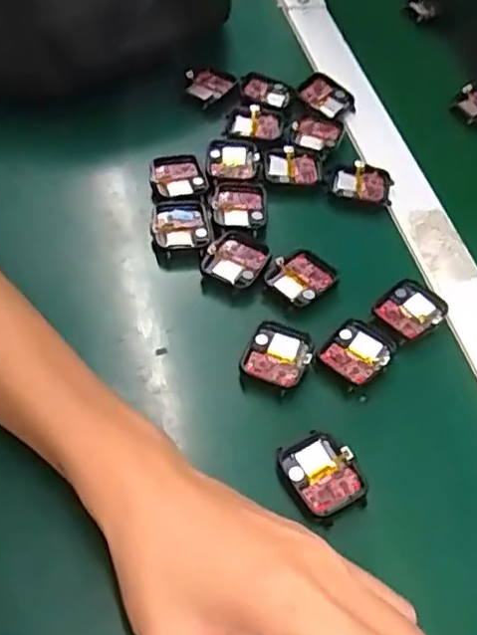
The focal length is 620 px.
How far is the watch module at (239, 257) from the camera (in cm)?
40.3
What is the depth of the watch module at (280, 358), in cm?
36.7
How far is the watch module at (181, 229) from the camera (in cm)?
41.6
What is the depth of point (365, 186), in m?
0.45
